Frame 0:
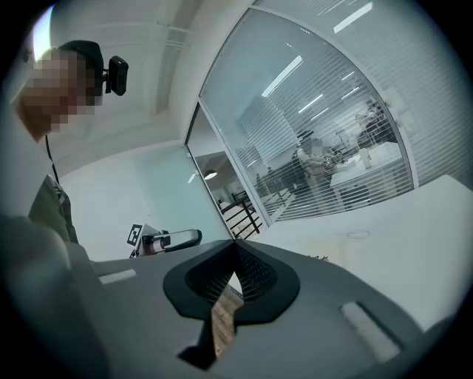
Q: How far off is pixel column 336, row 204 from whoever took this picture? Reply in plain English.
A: From the viewpoint of this photo, pixel column 336, row 204 is 53.1 cm away.
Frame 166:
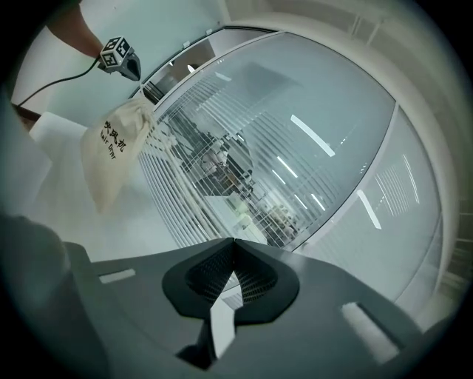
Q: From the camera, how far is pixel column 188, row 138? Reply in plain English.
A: The depth of pixel column 188, row 138 is 52.1 cm.
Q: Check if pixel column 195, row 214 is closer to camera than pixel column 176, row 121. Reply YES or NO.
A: YES.
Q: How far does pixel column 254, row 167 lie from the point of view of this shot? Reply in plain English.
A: Looking through the camera, pixel column 254, row 167 is about 42.6 cm away.
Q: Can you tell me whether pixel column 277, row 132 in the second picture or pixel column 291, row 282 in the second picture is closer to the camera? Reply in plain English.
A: Of pixel column 291, row 282 in the second picture and pixel column 277, row 132 in the second picture, the one nearer the lens is pixel column 291, row 282 in the second picture.
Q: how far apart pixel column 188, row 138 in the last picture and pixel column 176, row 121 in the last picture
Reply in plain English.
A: distance from pixel column 188, row 138 in the last picture to pixel column 176, row 121 in the last picture is roughly 17.9 cm
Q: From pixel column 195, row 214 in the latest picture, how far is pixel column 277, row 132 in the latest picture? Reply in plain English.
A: The straight-line distance between pixel column 195, row 214 in the latest picture and pixel column 277, row 132 in the latest picture is 48.7 cm.
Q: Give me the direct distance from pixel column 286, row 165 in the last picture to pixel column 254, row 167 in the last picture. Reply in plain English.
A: Pixel column 286, row 165 in the last picture and pixel column 254, row 167 in the last picture sit about 11.8 cm from each other.
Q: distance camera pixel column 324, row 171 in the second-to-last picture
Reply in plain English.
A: Pixel column 324, row 171 in the second-to-last picture has a depth from the camera of 55.1 cm.
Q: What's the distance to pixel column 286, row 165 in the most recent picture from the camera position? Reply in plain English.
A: Relative to the camera, pixel column 286, row 165 in the most recent picture sits at a depth of 39.4 cm.
